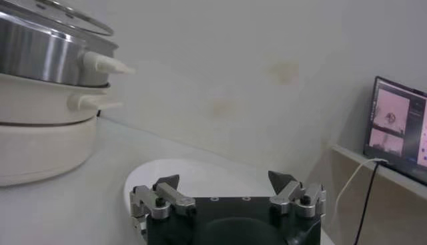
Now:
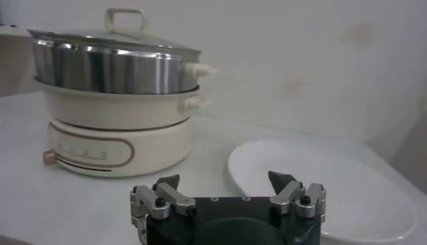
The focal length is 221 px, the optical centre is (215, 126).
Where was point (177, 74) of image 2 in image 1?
[76, 63]
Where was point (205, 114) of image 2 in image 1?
[124, 124]
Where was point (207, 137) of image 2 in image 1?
[117, 148]
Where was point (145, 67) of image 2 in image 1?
[30, 42]
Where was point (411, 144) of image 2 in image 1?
[313, 179]
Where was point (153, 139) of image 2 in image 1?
[27, 138]
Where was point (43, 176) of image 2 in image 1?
out of view
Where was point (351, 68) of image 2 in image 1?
[273, 104]
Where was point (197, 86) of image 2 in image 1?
[106, 84]
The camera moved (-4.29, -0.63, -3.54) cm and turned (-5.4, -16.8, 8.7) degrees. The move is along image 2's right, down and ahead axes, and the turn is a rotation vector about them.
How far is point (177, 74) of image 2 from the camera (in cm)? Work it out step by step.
Same point in image 1: (76, 63)
Lens distortion: small
With the camera's turn undone = (76, 63) rotated by (5.4, 16.8, -8.7) degrees = (144, 65)
Shift in x = 144 − 177 = -33 px
Pixels from centre = 144 − 215 = -71 px
Depth = (focal length × move right − pixels from centre × move ahead) ÷ shift = (221 × (-4.29) − (-71) × (-3.54)) ÷ (-33) = (-948.09 − 251.34) ÷ (-33) = -1199.43 ÷ (-33) = 36.3 cm
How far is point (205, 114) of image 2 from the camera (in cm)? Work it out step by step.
Same point in image 1: (124, 124)
Lens distortion: small
With the camera's turn undone = (124, 124) rotated by (5.4, 16.8, -8.7) degrees = (192, 112)
Shift in x = 192 − 205 = -13 px
Pixels from centre = 192 − 215 = -23 px
Depth = (focal length × move right − pixels from centre × move ahead) ÷ shift = (221 × (-4.29) − (-23) × (-3.54)) ÷ (-13) = (-948.09 − 81.42) ÷ (-13) = -1029.51 ÷ (-13) = 79.2 cm
